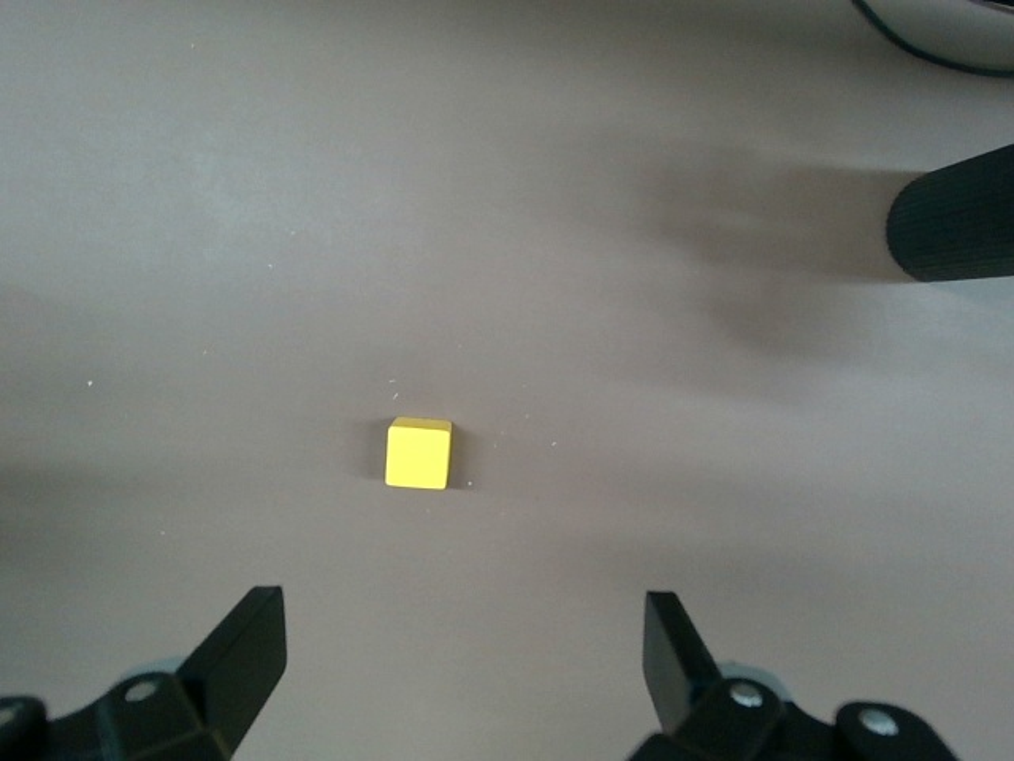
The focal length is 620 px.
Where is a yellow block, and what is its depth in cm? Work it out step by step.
Position in the image: (417, 439)
Edges: (386, 451), (449, 455)
Apparent span = sqrt((449 - 386)^2 + (455 - 451)^2) = 63 px
Physical span: about 5.0 cm
Distance = focal length * physical span / apparent span = 620 * 5.0 / 63 = 49.2 cm
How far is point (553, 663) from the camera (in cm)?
56.9
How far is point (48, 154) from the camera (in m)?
0.509
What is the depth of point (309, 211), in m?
0.519
